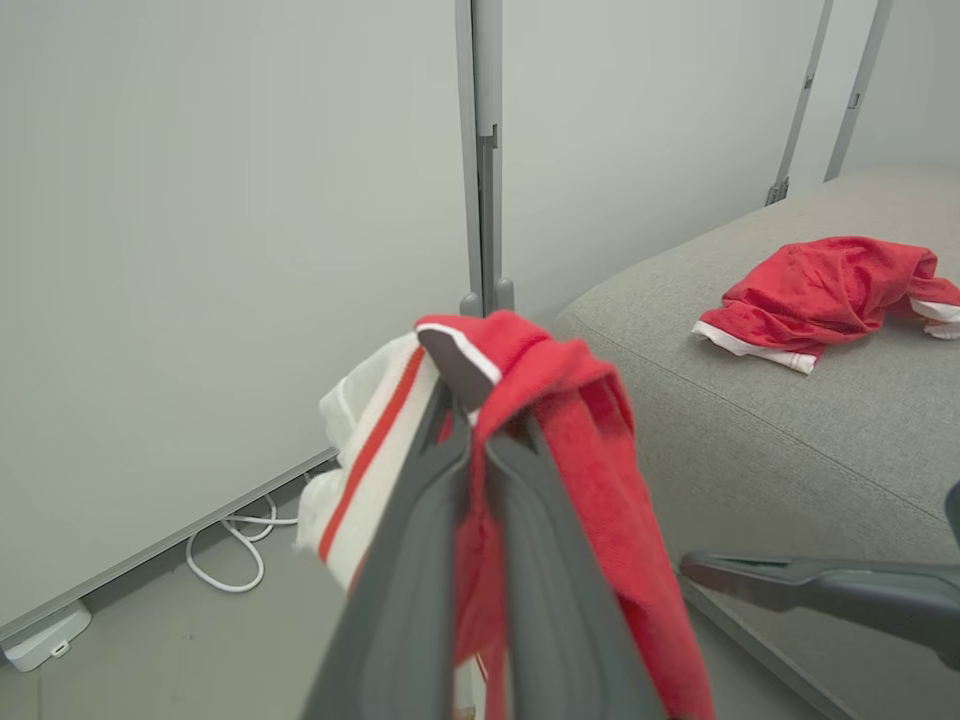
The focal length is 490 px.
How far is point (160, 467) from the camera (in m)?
0.599
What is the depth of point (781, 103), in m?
1.222
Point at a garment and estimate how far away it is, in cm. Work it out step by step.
Position in the image: (821, 291)
Edge pixels: (696, 333), (934, 276)
Size in pixels = √((934 − 696)² + (333 − 276)²) = 245 px
Actual size ≈ 21.2 cm
Depth = focal length × actual size ÷ size in pixels = 490 × 21.2 ÷ 245 = 42.4 cm
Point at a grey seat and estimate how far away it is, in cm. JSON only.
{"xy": [803, 466], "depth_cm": 39.3}
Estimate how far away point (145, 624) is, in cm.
62.1
